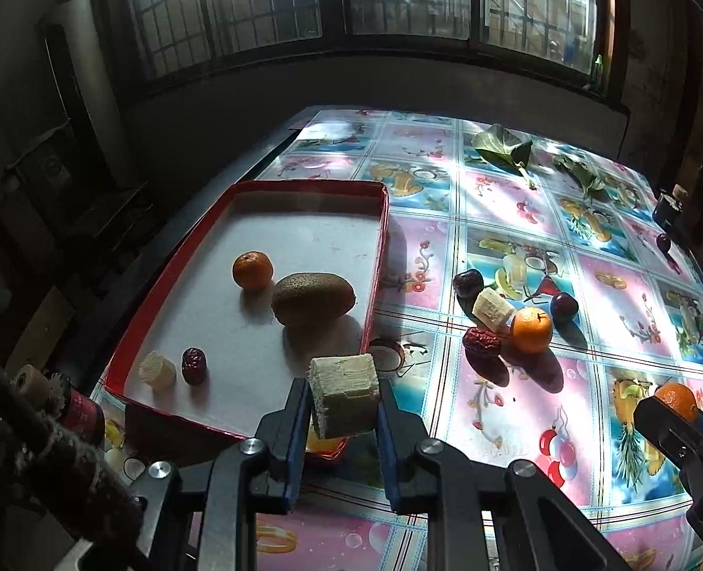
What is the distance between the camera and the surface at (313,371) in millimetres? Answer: It's roughly 107 mm from the lens.
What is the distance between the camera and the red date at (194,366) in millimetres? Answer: It's roughly 202 mm from the lens.
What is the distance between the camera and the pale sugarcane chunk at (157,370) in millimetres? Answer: It's roughly 193 mm from the lens.
